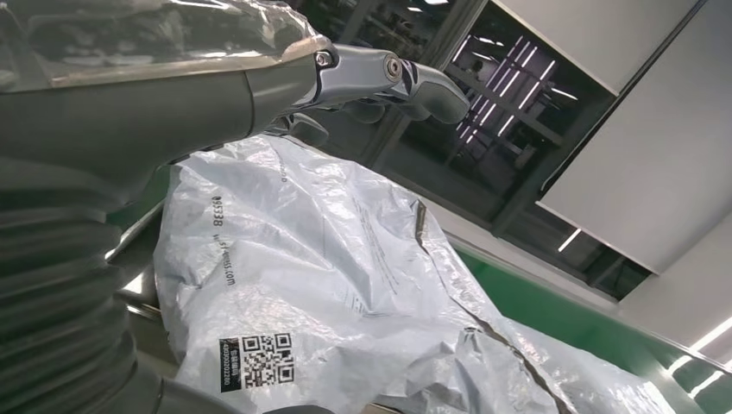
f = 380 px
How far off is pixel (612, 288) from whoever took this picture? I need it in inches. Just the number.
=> 120.6
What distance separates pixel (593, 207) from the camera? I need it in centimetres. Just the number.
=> 277.8
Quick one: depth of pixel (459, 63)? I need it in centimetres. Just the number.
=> 251.0
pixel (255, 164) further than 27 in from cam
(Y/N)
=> N
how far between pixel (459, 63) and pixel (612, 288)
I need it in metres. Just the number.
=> 2.229
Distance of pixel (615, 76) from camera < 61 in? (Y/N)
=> N
